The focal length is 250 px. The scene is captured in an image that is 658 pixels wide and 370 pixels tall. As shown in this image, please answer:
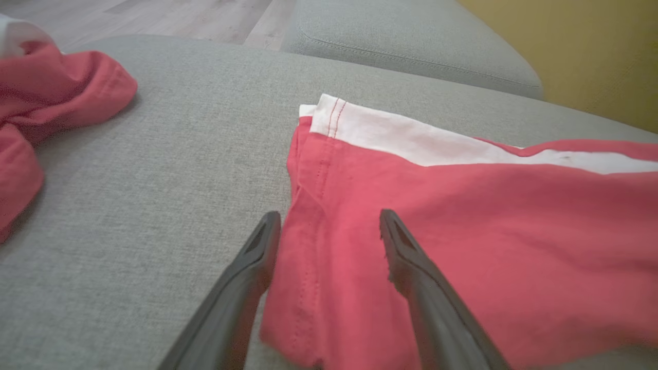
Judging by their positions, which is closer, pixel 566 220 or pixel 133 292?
pixel 133 292

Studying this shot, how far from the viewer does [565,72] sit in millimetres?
509

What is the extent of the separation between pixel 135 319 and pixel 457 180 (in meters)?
0.165

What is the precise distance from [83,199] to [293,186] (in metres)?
0.108

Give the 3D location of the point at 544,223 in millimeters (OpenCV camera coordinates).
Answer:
(119, 15, 135)

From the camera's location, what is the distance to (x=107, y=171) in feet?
0.448

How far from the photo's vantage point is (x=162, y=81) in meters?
0.202

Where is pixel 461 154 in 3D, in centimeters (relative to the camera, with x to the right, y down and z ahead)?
(9.1, -2.8, 17.1)

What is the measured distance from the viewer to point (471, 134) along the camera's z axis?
0.696ft

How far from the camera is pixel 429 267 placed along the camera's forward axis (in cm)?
7.5

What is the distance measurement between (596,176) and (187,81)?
0.951 feet

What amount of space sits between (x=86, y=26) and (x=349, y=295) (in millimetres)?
1626

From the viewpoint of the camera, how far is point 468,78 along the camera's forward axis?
0.470 meters

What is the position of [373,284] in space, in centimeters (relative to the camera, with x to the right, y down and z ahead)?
(2.0, 3.9, 11.1)

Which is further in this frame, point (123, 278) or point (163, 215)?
point (163, 215)

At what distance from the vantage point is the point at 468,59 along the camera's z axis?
1.542 feet

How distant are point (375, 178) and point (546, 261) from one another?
98mm

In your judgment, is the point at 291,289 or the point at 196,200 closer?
the point at 291,289

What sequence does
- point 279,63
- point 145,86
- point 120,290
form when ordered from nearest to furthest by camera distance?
point 120,290, point 145,86, point 279,63

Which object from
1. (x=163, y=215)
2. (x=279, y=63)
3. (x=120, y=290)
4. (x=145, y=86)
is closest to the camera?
(x=120, y=290)

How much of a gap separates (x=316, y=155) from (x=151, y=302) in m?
0.107

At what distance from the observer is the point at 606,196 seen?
0.133 meters

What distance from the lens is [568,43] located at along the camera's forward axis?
19.91 inches
